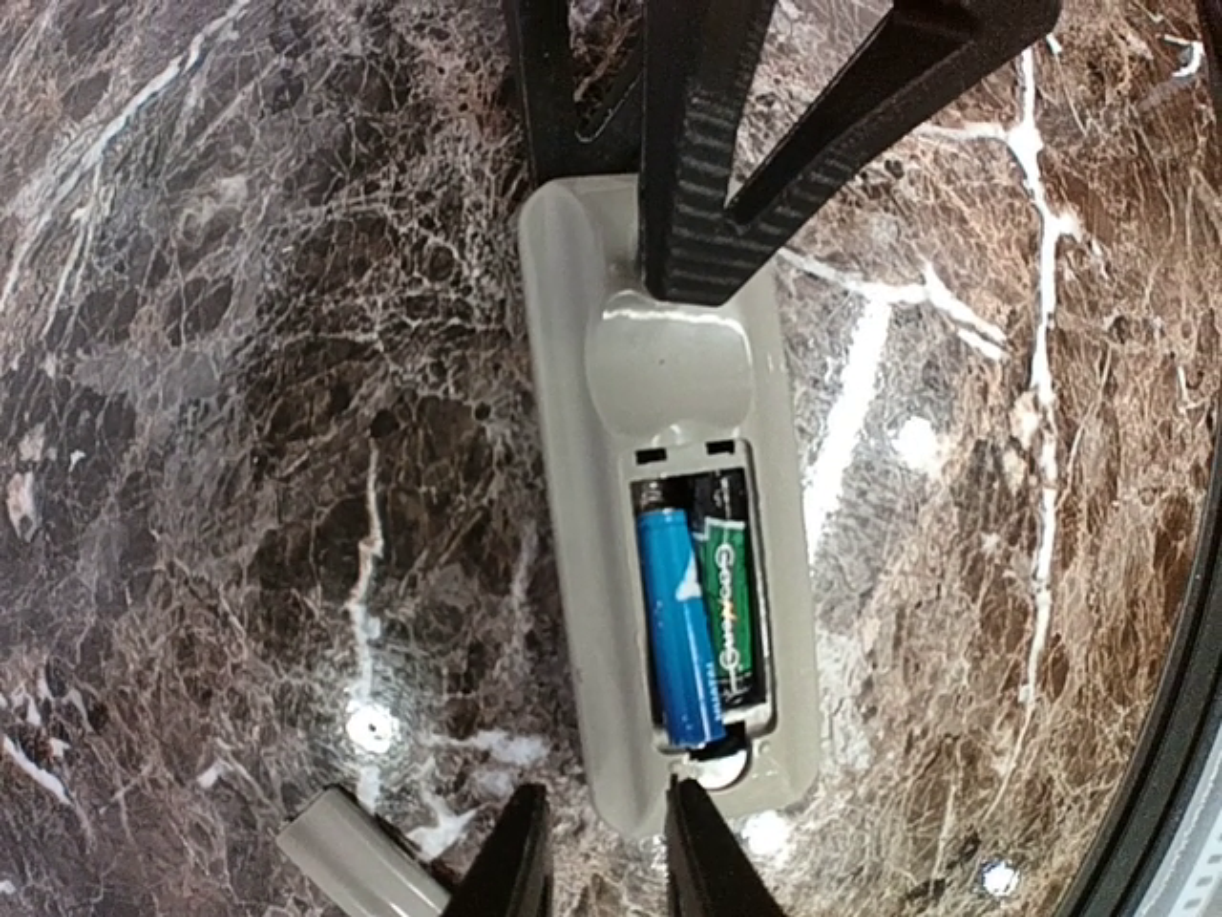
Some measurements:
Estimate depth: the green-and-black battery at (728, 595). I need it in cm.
11.6 centimeters or so.
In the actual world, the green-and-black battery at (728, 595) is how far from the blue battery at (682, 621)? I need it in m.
Best guess: 0.010 meters.
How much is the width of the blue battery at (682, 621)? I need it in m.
Around 0.011 meters across.
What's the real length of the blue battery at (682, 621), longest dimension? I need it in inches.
Best guess, 1.7 inches.
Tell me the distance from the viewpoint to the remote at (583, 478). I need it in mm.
The remote at (583, 478) sits about 116 millimeters away.
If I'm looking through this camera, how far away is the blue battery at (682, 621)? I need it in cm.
About 11.3 centimeters from the camera.
